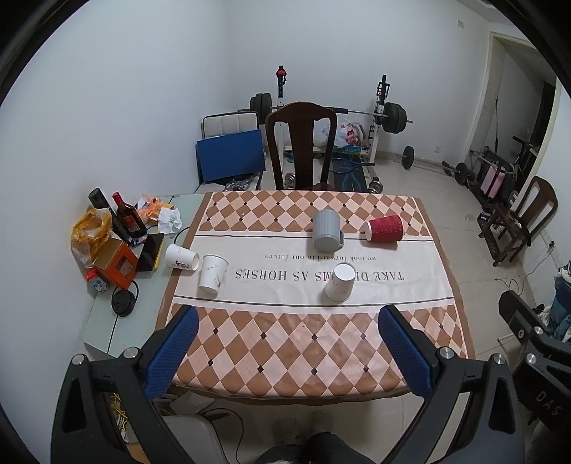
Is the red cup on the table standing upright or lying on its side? Lying on its side
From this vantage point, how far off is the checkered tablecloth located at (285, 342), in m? ~0.427 m.
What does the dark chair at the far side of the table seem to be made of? Wood
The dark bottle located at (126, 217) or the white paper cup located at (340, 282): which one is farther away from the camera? The dark bottle.
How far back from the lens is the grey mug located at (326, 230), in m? ~0.544 m.
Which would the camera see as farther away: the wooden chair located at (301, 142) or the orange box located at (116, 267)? The wooden chair.
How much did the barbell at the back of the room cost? Can't tell from the photo
